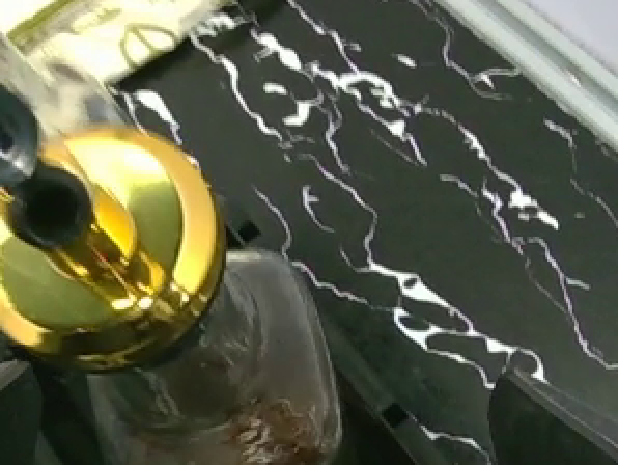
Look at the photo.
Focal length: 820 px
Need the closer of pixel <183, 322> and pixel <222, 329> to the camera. pixel <183, 322>
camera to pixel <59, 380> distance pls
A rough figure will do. 0.36 m
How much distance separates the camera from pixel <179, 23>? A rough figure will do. 0.43 m
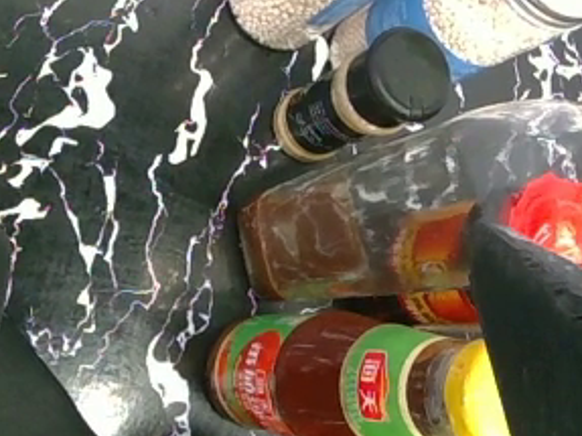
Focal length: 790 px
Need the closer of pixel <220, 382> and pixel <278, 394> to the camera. pixel <278, 394>
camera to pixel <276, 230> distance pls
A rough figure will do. 0.35 m
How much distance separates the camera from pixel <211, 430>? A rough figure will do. 0.38 m
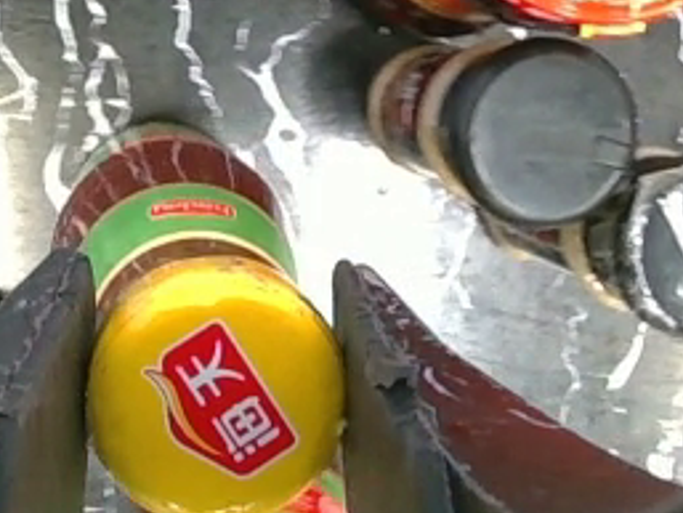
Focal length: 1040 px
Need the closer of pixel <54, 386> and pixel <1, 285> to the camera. pixel <54, 386>
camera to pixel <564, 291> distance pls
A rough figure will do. 0.34 m
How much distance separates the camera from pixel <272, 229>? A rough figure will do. 0.18 m
